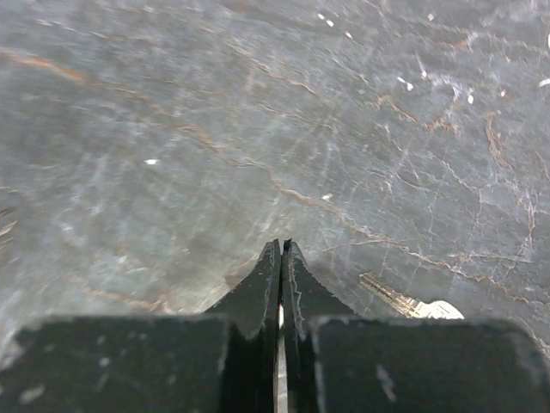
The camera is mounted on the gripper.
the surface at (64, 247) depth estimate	9 inches
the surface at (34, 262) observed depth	9 inches
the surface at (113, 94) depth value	9 inches
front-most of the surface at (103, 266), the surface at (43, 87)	the surface at (103, 266)
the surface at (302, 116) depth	8 inches
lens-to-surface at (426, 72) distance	8 inches
